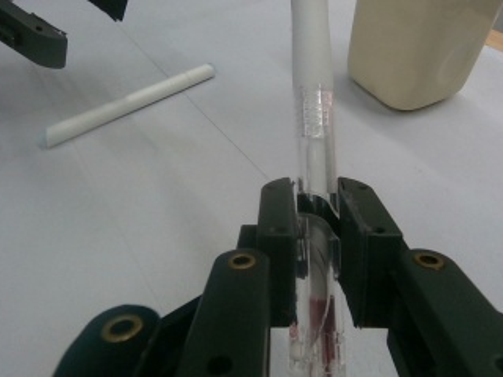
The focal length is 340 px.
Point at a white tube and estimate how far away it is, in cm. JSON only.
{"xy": [82, 123], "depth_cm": 24.1}
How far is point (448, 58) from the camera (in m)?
0.238
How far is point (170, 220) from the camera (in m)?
0.197
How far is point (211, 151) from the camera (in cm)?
23.7
